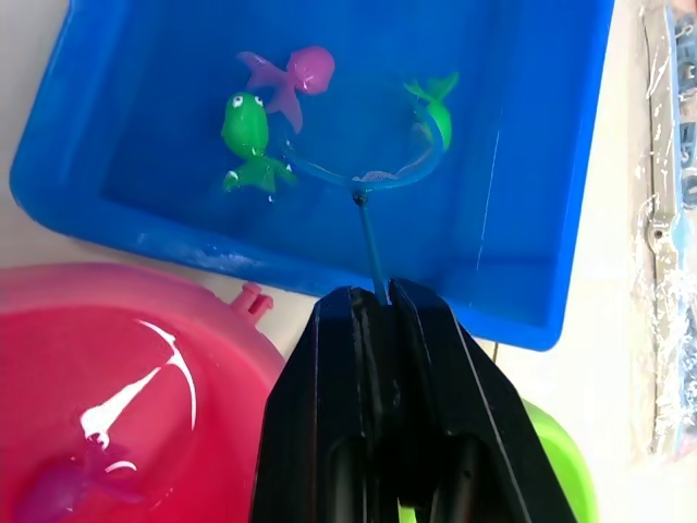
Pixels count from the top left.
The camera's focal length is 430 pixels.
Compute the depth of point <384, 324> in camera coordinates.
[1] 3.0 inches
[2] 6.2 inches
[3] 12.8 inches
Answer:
[1] 3.0 inches
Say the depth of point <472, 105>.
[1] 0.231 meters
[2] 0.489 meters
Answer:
[1] 0.231 meters
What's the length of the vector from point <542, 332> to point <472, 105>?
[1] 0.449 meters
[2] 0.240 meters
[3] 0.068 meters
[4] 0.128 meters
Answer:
[4] 0.128 meters
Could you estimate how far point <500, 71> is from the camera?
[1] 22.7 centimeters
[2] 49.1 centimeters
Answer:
[1] 22.7 centimeters
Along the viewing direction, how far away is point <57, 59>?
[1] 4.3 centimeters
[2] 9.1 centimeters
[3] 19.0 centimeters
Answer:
[2] 9.1 centimeters
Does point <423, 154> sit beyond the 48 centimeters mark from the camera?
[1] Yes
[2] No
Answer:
[2] No
